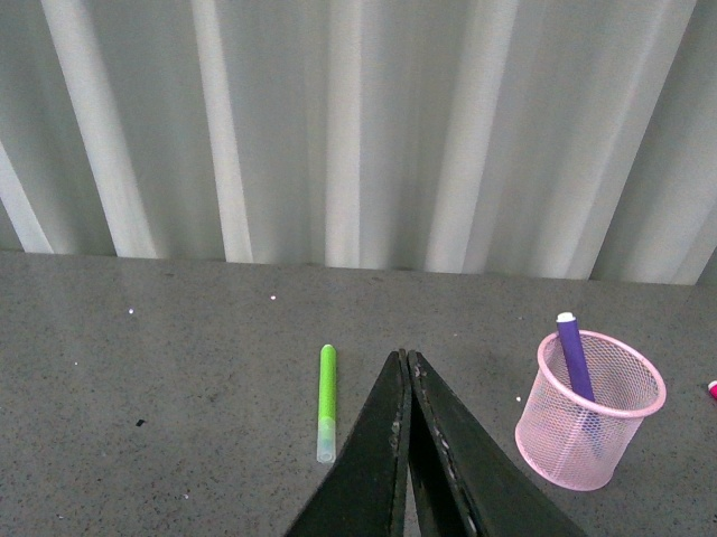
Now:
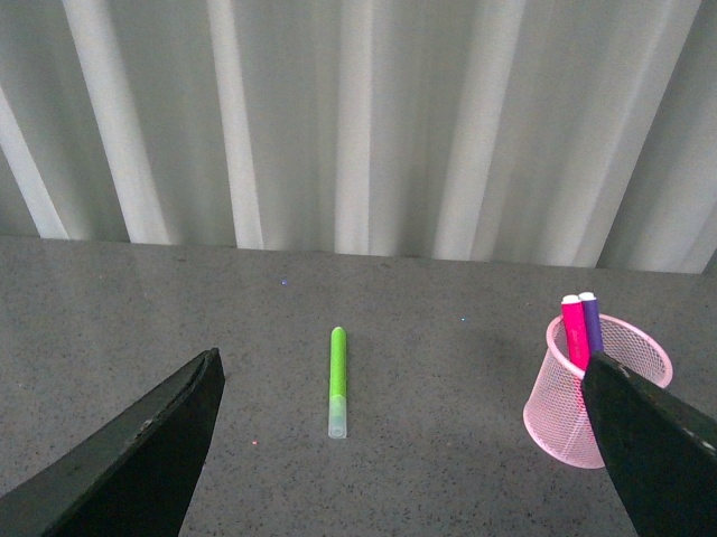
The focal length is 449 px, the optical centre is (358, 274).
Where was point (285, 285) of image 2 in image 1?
[274, 300]
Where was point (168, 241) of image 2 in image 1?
[155, 254]
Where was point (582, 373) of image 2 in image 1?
[573, 395]
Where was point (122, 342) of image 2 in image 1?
[106, 362]
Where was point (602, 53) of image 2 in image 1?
[593, 64]
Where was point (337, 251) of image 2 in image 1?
[328, 264]
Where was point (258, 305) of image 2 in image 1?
[246, 322]
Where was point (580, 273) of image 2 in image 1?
[574, 285]
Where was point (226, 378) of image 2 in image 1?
[213, 400]
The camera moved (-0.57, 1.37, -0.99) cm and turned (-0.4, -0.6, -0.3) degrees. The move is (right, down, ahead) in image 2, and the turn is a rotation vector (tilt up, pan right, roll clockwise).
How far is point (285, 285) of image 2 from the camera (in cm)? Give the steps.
Same point in image 1: (274, 300)
Lens distortion: small
Without the rotation = (274, 300) rotated by (0.4, 0.6, 0.3) degrees = (279, 296)
Disparity in y = 296 - 285 = 11 px
Pixels from centre = 296 - 274 = 22 px
Depth = (focal length * move down - pixels from centre * move ahead) / disparity = (449 * 1.37 - 22 * (-0.99)) / 11 = (615.13 - (-21.78)) / 11 = 636.91 / 11 = 57.9 cm
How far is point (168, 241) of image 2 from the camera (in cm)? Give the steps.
Same point in image 1: (155, 254)
Lens distortion: small
Without the rotation = (155, 254) rotated by (0.4, 0.6, 0.3) degrees = (161, 250)
Disparity in y = 250 - 241 = 9 px, too small to triangulate
Depth: about 65.9 cm
